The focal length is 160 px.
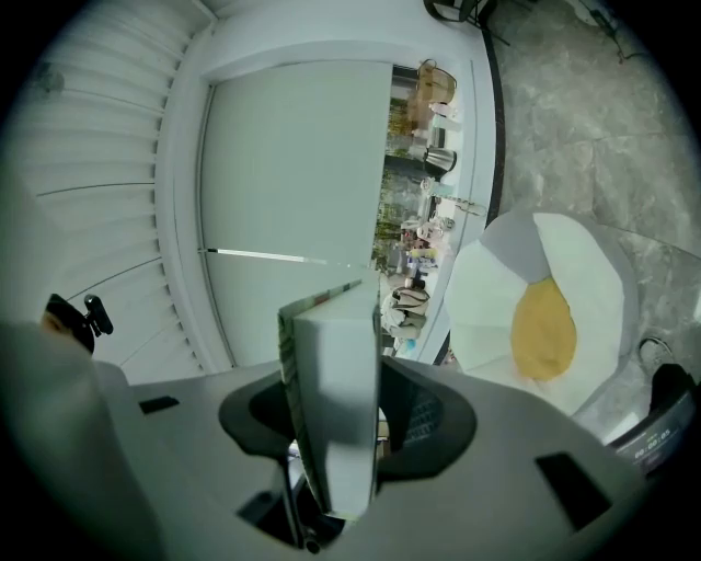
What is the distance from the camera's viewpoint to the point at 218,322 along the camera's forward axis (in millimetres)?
1582

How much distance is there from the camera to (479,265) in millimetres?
680

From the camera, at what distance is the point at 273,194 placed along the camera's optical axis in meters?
1.14

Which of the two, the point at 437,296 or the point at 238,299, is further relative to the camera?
the point at 238,299

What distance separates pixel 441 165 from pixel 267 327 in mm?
2063

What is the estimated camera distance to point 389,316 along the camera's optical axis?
4.076 ft

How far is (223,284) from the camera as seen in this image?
1.42 meters

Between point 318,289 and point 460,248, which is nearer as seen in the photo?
point 460,248

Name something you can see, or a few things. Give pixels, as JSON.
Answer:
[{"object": "seat", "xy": [581, 264]}, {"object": "book", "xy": [334, 374]}]

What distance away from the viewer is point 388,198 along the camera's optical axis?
1.29 metres

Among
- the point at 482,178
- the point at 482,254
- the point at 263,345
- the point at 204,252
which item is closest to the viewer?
the point at 482,254

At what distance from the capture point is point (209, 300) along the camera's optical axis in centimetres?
147.0

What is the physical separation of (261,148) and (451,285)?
5.495 feet

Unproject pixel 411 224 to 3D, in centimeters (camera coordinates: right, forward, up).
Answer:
(52.9, 133.0, 46.6)

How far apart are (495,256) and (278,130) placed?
1.64 m

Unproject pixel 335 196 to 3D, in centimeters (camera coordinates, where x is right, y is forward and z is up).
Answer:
(-10.3, 112.9, 59.6)

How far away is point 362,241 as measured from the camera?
1230mm

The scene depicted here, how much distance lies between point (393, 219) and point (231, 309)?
1841mm
